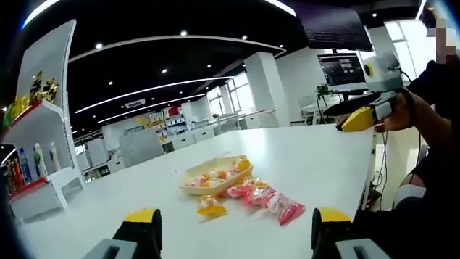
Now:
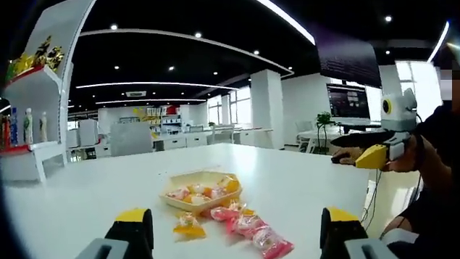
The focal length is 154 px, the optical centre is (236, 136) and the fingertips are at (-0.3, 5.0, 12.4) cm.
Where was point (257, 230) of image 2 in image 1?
[270, 197]
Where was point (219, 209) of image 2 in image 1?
[235, 186]
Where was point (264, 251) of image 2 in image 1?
[279, 215]
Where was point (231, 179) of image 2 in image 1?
[241, 160]
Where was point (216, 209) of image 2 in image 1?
[232, 187]
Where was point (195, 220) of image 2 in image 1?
[214, 201]
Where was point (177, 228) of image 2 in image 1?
[200, 210]
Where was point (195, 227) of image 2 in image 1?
[216, 206]
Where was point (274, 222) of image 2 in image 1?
[286, 190]
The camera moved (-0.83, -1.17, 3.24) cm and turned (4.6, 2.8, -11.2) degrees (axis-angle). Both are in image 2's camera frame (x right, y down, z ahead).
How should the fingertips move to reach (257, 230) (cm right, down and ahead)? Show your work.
In image 1: (270, 197)
Lens distortion: too large to triangulate
Depth ≈ 19.2 cm
Right of the camera ≈ 3.0 cm
Down from the camera ≈ 13.7 cm
From the fingertips = (right, down, depth) - fingertips = (3.0, 13.7, 19.2) - (-0.3, 5.0, 12.4) = (3.3, 8.7, 6.8) cm
Would the fingertips close on that exact spot? no
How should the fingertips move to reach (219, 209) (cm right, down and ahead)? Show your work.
In image 1: (235, 186)
Lens distortion: too large to triangulate
Depth ≈ 25.8 cm
Right of the camera ≈ -3.1 cm
Down from the camera ≈ 13.3 cm
From the fingertips = (right, down, depth) - fingertips = (-3.1, 13.3, 25.8) - (-0.3, 5.0, 12.4) = (-2.8, 8.3, 13.4) cm
Would the fingertips close on that exact spot? no
